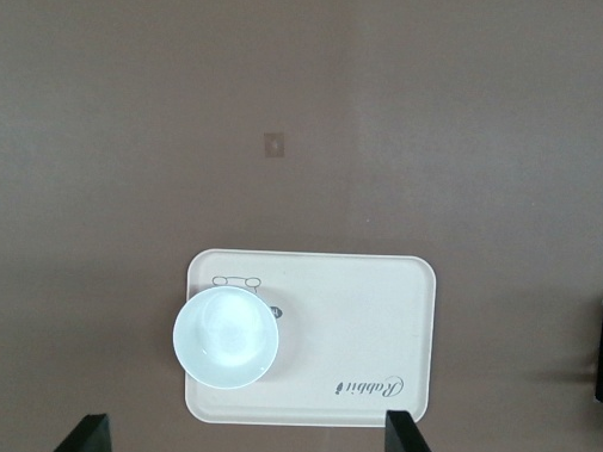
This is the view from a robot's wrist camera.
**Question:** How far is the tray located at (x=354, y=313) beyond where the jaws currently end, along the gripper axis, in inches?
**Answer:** 16 inches.

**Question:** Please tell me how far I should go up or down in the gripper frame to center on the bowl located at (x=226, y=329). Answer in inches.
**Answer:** Down 3 inches.

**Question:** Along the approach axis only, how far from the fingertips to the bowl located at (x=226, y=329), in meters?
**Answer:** 0.39 meters.

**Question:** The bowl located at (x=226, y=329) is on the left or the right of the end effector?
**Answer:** Left.

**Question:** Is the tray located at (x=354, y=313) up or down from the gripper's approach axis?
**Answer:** Down.

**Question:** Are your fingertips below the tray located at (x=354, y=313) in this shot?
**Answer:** Yes.

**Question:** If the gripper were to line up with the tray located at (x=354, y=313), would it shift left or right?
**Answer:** Right.

